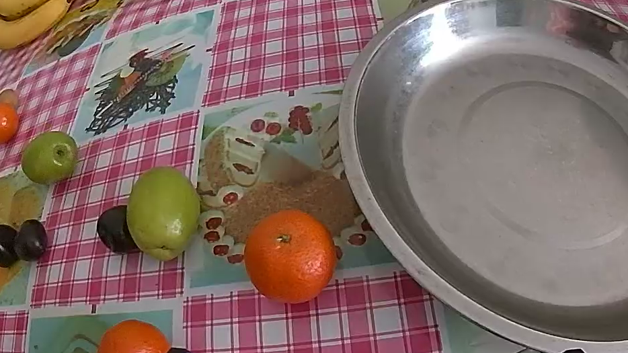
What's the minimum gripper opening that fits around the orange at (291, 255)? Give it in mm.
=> 38
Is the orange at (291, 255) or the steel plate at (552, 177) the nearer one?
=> orange
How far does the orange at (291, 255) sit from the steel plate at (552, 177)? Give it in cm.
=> 14.2
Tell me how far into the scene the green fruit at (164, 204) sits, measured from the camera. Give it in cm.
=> 17.6
